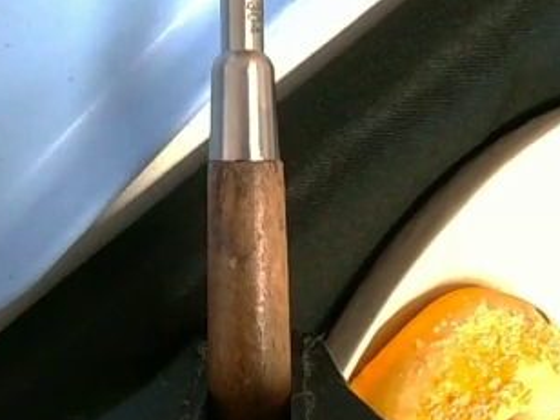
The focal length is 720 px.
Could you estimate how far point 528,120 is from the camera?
20.1cm

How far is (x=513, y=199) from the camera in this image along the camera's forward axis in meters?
0.211

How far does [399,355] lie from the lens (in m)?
0.186

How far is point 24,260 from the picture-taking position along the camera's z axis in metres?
0.131

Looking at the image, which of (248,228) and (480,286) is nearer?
(248,228)

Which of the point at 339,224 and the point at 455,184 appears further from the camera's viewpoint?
the point at 455,184

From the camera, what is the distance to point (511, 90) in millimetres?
186

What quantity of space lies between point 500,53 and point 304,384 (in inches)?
4.12

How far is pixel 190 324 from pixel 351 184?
48 millimetres

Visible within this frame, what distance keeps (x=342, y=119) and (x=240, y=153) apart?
0.057m

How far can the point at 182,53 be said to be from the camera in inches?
5.32

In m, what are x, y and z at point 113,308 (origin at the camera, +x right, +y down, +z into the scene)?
(-0.032, 0.019, 0.136)

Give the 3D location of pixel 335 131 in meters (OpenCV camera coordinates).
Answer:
(0.012, -0.016, 0.152)

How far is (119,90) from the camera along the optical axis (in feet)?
0.427

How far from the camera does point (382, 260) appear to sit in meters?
0.186

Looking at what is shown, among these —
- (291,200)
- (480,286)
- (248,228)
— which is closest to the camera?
(248,228)

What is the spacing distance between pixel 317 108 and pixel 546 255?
132 mm

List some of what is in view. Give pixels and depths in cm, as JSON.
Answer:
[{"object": "wooden-handled metal utensil", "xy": [250, 297], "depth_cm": 9.9}]
